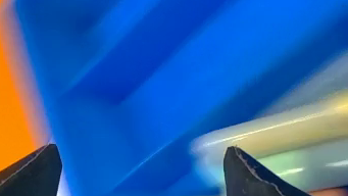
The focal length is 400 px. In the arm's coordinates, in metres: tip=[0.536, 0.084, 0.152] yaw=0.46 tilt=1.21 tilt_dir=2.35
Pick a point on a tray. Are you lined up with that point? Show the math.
Tray: pixel (168, 64)
Where the gripper would land if it went straight down: (278, 171)
Error right in the image ≈ -0.080 m
Error up in the image ≈ 0.083 m
Image right, in the arm's axes = (cos(yaw), sin(yaw)) = (cos(0.46), sin(0.46)) = (0.896, 0.444)
Image up, in the arm's axes = (-sin(yaw), cos(yaw)) = (-0.444, 0.896)
Move = error right × image right + error up × image up = -0.080 × (0.896, 0.444) + 0.083 × (-0.444, 0.896) = (-0.109, 0.039) m
New position = tip + move = (0.536, 0.084) + (-0.109, 0.039) = (0.427, 0.123) m
Length of the move = √((-0.109)² + 0.039²) = 0.116 m
Lined up (within 0.02 m)? 0.116 ≥ 0.02, so no
